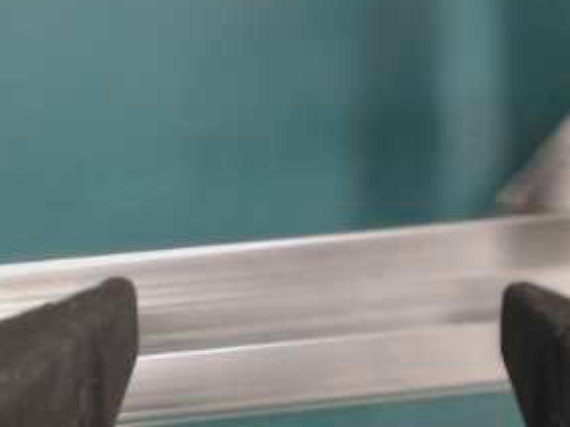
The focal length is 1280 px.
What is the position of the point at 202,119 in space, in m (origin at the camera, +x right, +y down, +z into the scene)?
(-0.017, -0.019, 0.264)

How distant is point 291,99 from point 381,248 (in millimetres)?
48

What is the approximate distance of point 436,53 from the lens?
0.269 meters

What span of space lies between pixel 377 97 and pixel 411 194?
2.2cm

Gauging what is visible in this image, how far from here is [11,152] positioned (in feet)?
0.859

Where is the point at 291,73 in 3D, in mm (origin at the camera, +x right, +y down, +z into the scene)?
(1, -29, 267)

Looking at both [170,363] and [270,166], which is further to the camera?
[270,166]

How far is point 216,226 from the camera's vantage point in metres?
0.260

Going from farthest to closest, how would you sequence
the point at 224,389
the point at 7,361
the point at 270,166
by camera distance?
the point at 270,166 > the point at 224,389 > the point at 7,361

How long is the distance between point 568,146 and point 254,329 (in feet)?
0.224

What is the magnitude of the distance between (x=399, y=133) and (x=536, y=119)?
0.029m

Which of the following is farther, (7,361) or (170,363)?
(170,363)

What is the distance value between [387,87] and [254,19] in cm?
3.1

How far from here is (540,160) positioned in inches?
9.52

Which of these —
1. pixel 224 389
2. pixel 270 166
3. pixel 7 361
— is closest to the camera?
pixel 7 361

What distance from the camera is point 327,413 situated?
0.829 ft

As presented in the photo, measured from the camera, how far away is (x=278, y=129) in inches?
10.41

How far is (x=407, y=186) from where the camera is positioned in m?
0.263

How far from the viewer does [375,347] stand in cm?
22.9

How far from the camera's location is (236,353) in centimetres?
22.9

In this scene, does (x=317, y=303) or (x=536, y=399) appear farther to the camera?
(x=317, y=303)

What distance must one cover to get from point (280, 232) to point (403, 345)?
0.043 m

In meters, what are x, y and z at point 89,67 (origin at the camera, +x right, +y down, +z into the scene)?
(-0.040, -0.030, 0.266)
